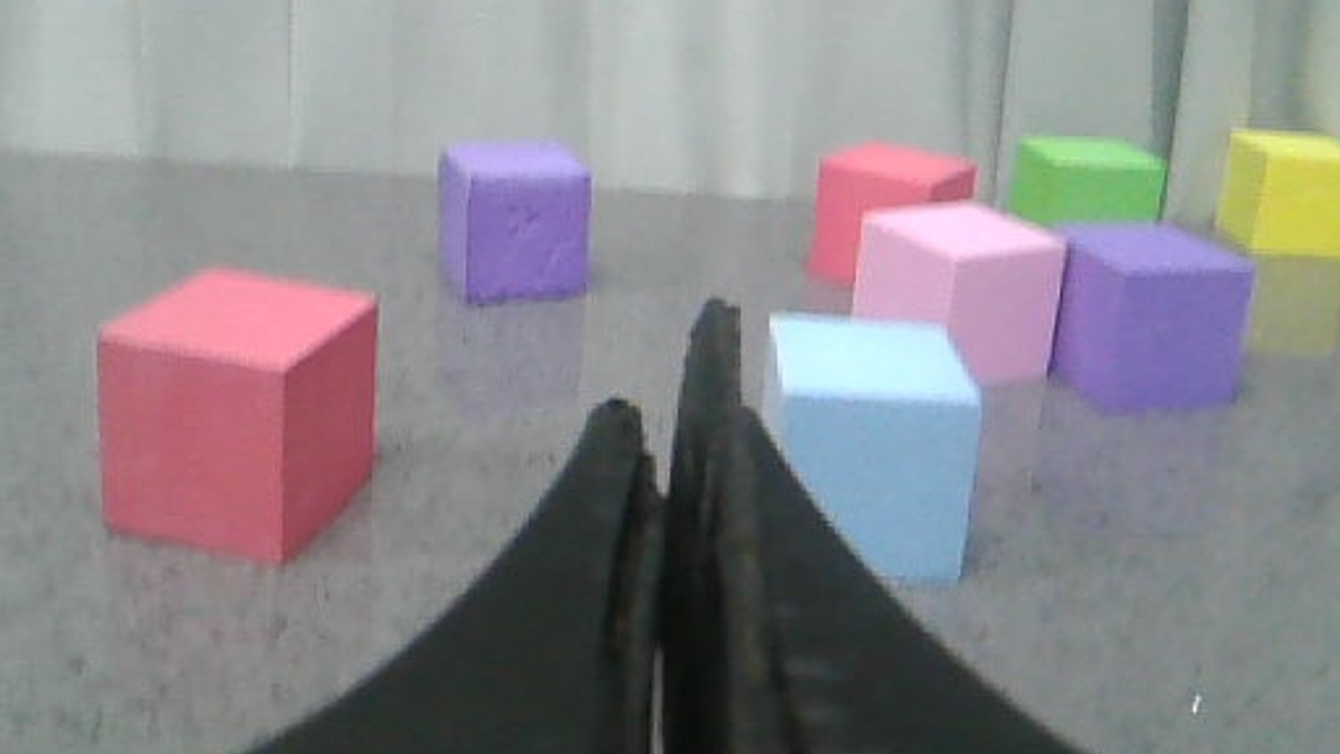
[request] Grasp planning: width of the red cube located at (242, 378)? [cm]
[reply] 8.0
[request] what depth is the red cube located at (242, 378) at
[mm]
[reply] 362
